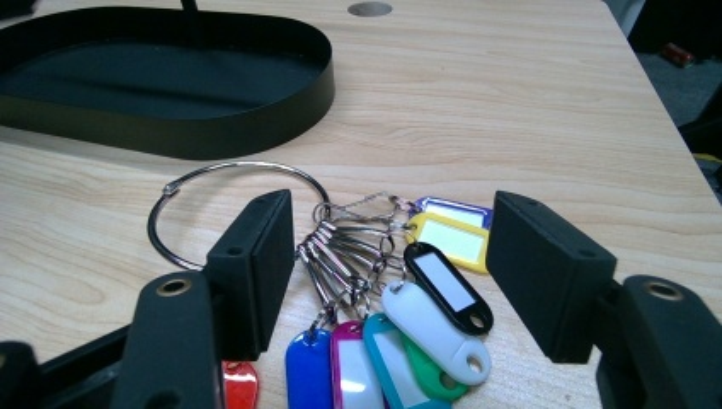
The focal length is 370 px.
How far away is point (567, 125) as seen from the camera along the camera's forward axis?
244 mm

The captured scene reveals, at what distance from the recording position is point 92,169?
0.23 meters

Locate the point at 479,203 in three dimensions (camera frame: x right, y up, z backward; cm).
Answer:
(6.3, 0.0, -19.6)

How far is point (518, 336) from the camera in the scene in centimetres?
14.4

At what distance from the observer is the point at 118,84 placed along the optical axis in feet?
0.99

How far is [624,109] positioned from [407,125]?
15.2cm

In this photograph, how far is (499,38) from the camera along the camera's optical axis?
1.132 ft

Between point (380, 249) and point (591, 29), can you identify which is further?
point (591, 29)

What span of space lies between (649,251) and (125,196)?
0.27 meters

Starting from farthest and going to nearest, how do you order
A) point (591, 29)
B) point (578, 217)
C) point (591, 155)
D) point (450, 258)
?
point (591, 29)
point (591, 155)
point (578, 217)
point (450, 258)

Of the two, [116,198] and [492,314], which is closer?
[492,314]

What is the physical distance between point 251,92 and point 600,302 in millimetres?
271

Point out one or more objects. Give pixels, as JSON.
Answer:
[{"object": "metal ring", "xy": [230, 200]}]

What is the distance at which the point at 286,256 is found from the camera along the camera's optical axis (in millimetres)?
94

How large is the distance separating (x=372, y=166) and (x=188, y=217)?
10.5cm

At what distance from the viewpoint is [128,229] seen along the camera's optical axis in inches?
7.49

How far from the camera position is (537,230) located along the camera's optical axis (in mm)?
77

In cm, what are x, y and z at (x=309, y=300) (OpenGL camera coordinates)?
(-2.2, -4.1, -15.9)
